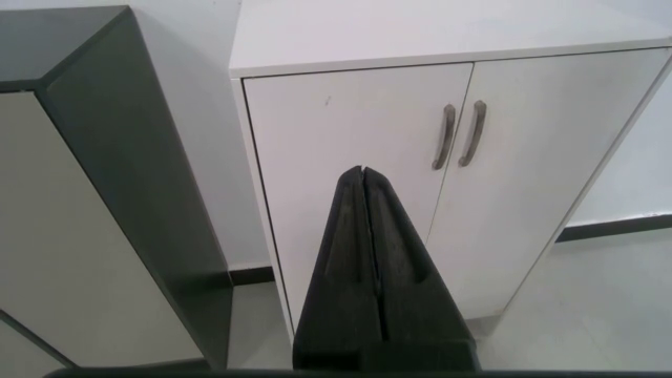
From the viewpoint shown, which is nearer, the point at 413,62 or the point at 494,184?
the point at 413,62

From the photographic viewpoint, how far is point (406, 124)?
1.381 ft

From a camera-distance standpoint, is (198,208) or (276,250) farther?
(198,208)

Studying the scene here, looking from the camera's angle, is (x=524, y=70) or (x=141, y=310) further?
(x=141, y=310)

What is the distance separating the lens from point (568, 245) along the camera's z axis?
107.5 cm

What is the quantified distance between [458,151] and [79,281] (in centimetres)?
60.1

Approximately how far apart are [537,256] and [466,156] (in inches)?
13.42

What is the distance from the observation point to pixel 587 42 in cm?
39.0

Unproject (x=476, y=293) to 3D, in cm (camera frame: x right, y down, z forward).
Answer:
(31.5, 22.3, 74.9)

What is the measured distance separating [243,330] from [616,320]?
1.032m

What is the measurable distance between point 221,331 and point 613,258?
1.186 meters

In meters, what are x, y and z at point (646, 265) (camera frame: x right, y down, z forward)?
(0.965, 0.224, 1.035)

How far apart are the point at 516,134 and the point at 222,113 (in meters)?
0.523

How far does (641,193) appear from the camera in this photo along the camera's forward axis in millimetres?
1007

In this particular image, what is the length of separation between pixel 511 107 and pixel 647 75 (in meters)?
0.177

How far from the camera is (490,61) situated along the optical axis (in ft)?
1.258

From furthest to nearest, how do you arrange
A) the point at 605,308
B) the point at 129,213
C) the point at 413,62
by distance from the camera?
the point at 605,308
the point at 129,213
the point at 413,62

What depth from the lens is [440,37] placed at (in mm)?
401

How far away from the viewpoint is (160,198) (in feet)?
1.918

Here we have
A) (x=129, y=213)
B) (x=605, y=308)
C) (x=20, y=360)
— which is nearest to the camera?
(x=129, y=213)

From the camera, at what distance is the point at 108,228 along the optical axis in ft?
1.515

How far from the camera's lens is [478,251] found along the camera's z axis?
0.636 meters

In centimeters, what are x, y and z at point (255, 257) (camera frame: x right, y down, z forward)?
(-22.5, 18.6, 97.6)
